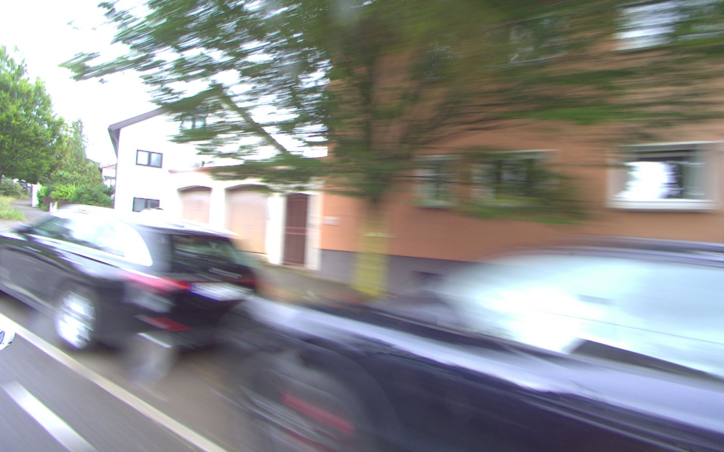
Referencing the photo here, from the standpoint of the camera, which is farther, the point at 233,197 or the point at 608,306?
the point at 233,197

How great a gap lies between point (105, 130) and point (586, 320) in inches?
971

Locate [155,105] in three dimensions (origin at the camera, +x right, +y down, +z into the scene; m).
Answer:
(-3.11, -1.88, 5.56)

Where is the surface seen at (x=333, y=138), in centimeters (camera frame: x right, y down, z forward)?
(-40, -126, 495)

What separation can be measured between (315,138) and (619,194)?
5.77m

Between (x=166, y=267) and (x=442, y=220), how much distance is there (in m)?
6.25

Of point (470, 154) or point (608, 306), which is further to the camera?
point (470, 154)

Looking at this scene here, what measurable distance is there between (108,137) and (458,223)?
2254 cm

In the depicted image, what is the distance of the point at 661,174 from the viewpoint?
974 cm

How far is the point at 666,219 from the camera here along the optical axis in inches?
261

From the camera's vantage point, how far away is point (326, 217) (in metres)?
10.1

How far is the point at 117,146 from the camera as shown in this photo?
21.3m

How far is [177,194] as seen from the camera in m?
14.5

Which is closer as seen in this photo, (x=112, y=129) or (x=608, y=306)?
(x=608, y=306)

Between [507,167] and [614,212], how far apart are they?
121 inches

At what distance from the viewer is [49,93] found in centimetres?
2060

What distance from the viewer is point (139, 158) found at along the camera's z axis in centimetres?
2187

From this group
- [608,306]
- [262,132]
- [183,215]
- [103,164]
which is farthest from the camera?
[103,164]

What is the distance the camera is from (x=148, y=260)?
11.9 ft

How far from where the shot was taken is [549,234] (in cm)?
752

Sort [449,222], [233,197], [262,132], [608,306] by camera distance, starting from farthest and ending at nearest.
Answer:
[233,197], [449,222], [262,132], [608,306]

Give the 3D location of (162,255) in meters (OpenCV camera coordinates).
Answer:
(-2.06, 0.19, 3.80)

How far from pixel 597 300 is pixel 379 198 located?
390 cm
